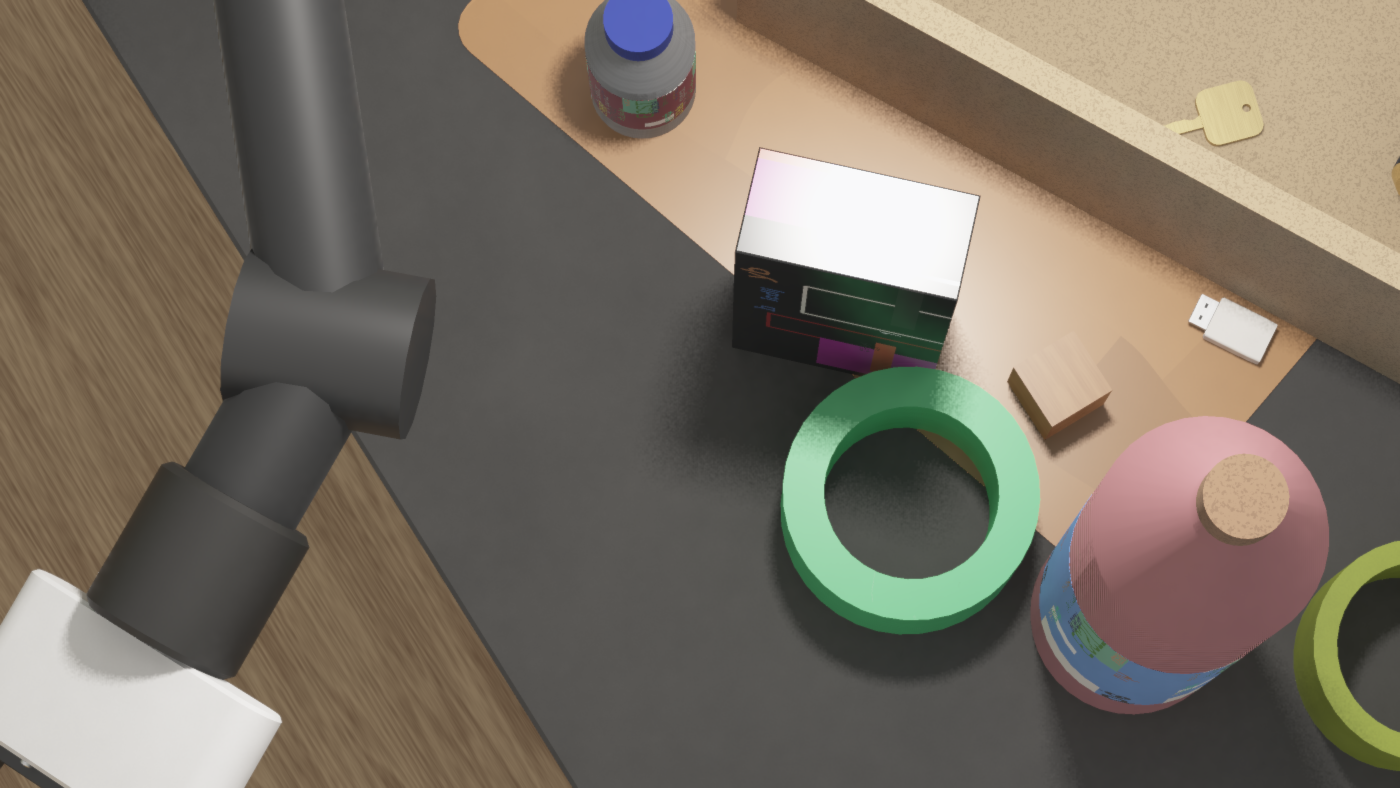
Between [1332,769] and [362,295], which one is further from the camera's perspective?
[1332,769]

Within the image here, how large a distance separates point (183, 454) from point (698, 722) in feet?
2.93

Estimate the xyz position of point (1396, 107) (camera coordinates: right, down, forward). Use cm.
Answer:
(31.9, -13.1, 143.1)

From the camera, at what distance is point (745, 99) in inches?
56.56

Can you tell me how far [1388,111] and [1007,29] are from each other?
0.18 meters

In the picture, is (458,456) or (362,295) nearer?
(362,295)

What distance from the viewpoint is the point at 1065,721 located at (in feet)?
4.52

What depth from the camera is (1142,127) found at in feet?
4.29

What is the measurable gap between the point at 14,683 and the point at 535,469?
0.936 ft

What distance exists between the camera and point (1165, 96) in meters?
1.43

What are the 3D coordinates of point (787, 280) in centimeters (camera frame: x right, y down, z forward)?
(3.6, -4.6, 126.6)

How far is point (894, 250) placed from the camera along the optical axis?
4.068ft

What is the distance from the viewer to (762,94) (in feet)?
4.71

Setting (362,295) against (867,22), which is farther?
(867,22)

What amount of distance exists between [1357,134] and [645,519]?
0.37 metres

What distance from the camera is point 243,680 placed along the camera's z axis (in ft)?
7.08

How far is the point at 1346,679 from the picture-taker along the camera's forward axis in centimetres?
138.2
